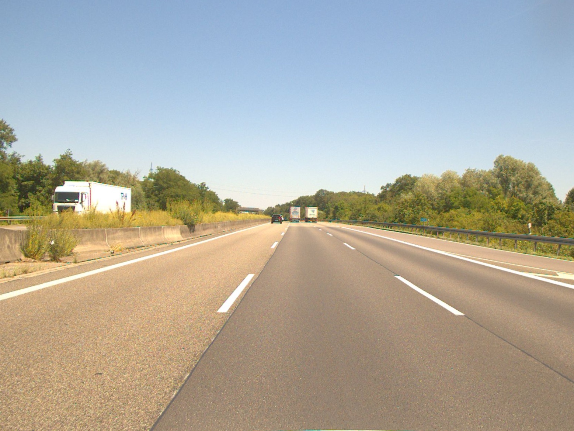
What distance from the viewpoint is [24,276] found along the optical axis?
1418cm

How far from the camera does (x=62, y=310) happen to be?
9.34 m

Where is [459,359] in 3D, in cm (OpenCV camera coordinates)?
(183, 146, 625)

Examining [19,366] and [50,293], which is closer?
[19,366]

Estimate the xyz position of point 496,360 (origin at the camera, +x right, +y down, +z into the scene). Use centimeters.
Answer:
(221, 146, 618)

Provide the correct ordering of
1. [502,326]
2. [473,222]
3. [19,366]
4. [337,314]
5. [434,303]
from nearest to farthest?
[19,366] → [502,326] → [337,314] → [434,303] → [473,222]

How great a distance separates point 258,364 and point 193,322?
8.42ft

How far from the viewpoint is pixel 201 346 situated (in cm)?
691

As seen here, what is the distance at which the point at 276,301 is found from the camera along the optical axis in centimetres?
1047

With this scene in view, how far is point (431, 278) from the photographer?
1458 cm

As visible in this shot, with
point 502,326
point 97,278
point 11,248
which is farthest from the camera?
point 11,248

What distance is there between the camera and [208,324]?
8309 millimetres

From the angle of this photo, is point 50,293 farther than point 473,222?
No

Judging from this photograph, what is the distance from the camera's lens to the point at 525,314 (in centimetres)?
920

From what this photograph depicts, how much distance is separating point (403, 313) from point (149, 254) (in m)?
14.8

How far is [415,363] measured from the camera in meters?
6.15

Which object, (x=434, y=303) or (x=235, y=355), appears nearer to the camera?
(x=235, y=355)

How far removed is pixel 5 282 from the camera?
1294cm

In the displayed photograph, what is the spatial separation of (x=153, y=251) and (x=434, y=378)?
19978 millimetres

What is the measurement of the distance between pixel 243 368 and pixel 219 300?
468 cm

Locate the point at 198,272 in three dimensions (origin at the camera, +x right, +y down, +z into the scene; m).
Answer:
(-2.28, 1.40, 15.62)

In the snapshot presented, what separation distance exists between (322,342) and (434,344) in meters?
1.34

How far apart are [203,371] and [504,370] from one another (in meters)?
2.97
